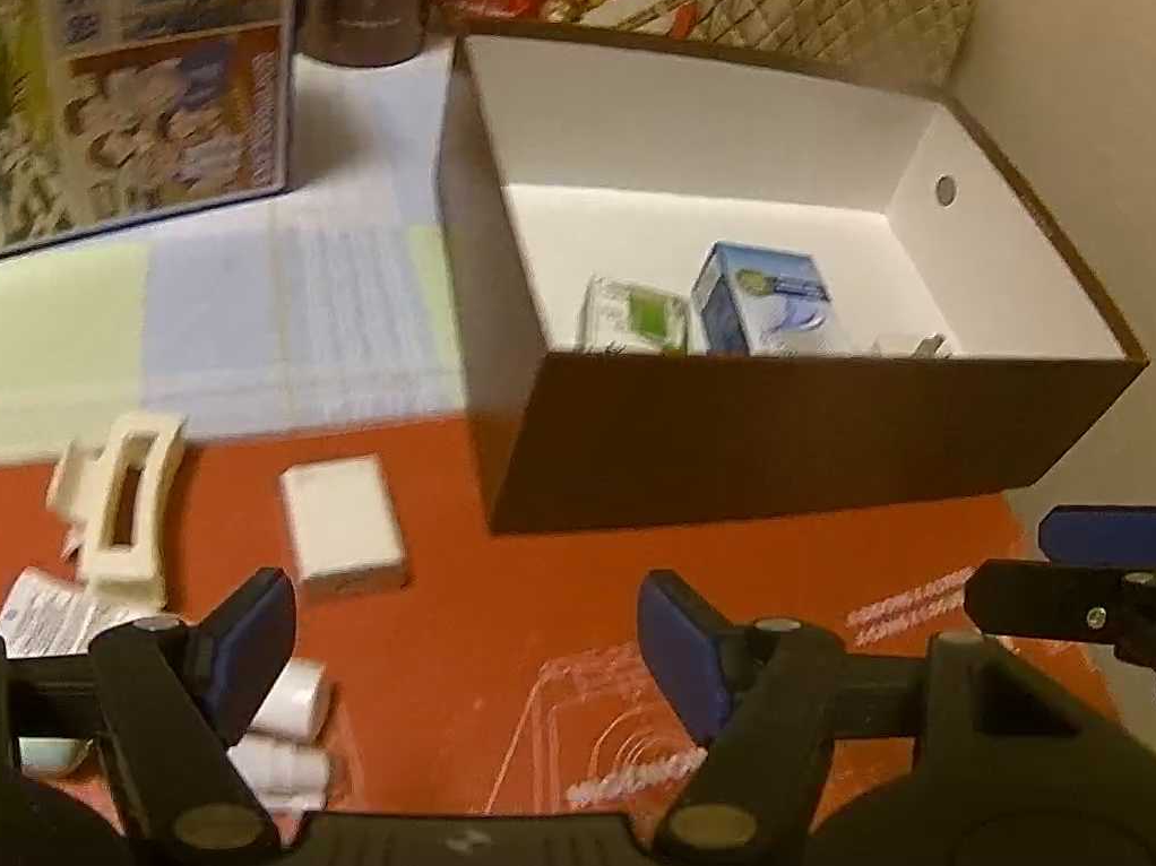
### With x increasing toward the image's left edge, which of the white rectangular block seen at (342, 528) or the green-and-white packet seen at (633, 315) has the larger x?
The white rectangular block.

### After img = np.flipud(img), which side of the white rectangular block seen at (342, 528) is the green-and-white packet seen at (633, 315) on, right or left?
Right.

